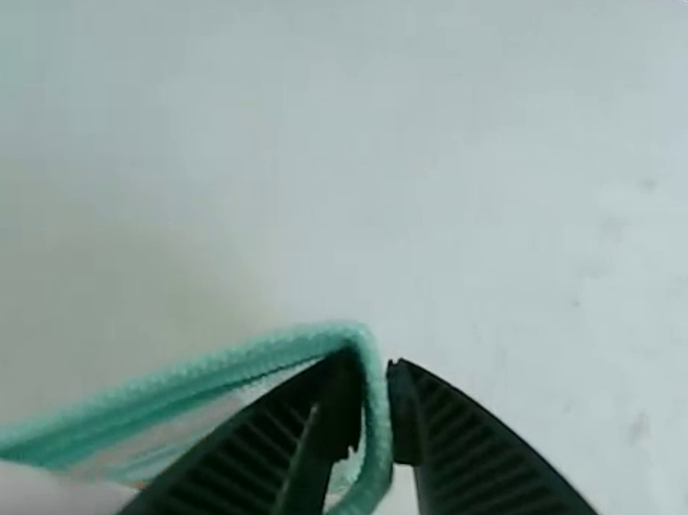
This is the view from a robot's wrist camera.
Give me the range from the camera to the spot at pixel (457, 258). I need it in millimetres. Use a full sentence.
From where the picture was taken, the spot at pixel (457, 258) is about 293 millimetres away.
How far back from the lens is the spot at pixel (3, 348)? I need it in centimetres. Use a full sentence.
Along the camera's viewing axis, the spot at pixel (3, 348) is 29.3 centimetres out.
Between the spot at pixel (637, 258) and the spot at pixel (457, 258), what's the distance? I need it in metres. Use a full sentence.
The Euclidean distance from the spot at pixel (637, 258) to the spot at pixel (457, 258) measures 0.077 metres.
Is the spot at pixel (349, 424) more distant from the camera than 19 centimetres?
No
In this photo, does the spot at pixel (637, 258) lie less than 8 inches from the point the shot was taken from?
No
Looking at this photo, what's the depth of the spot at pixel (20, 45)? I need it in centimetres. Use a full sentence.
In this image, the depth of the spot at pixel (20, 45) is roughly 32.5 centimetres.
